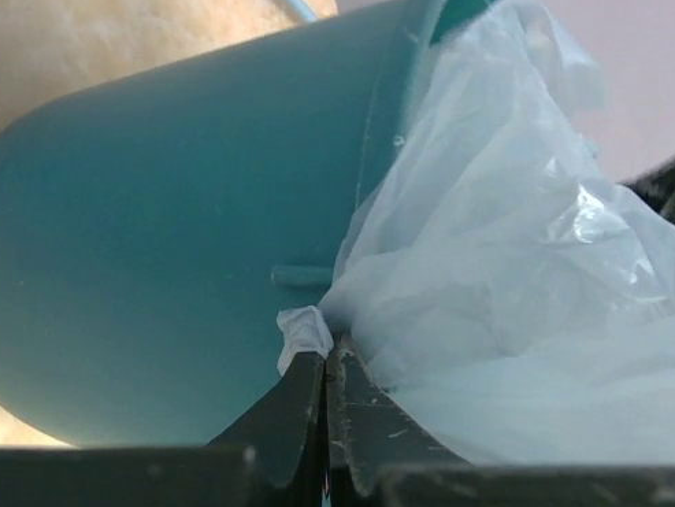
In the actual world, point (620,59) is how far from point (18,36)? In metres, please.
0.526 m.
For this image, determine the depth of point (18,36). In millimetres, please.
348 mm.
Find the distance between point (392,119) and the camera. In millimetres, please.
145 mm.
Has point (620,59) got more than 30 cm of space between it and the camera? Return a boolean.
True
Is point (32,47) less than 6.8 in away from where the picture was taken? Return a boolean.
False
